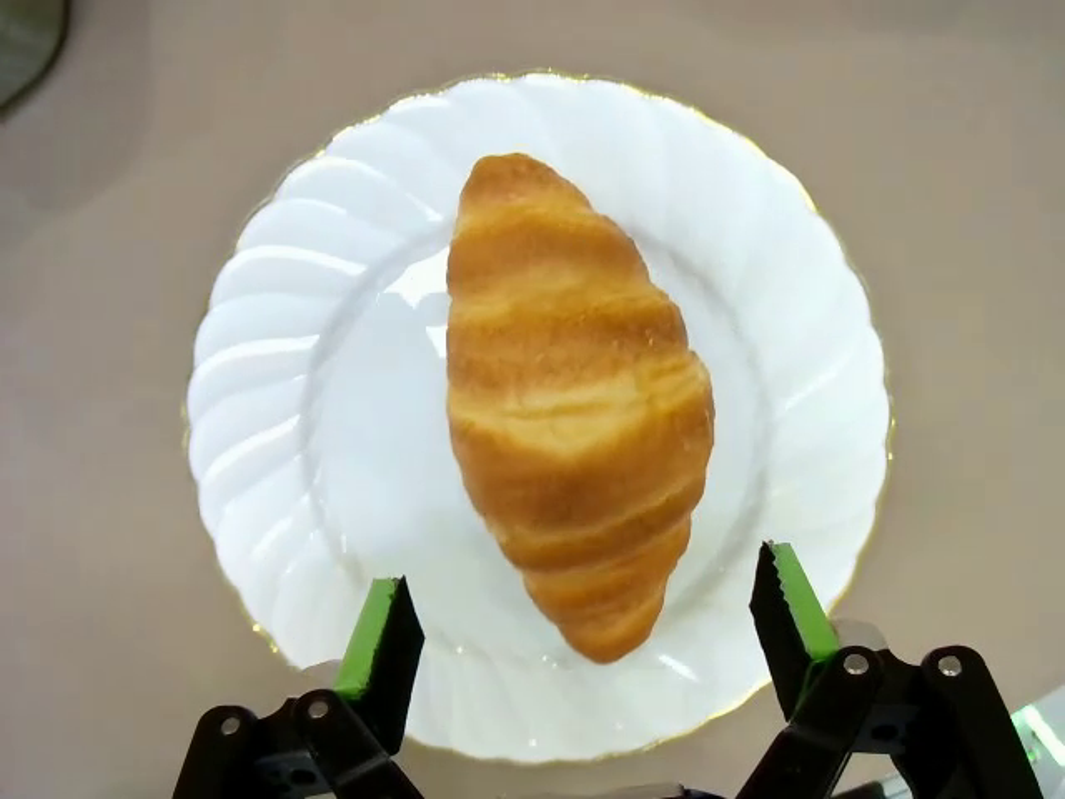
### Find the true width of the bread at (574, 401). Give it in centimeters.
~6.8 centimeters

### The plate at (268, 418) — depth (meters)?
~0.179 meters

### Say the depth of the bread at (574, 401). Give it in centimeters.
~13.8 centimeters

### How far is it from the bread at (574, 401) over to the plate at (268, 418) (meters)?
~0.102 meters

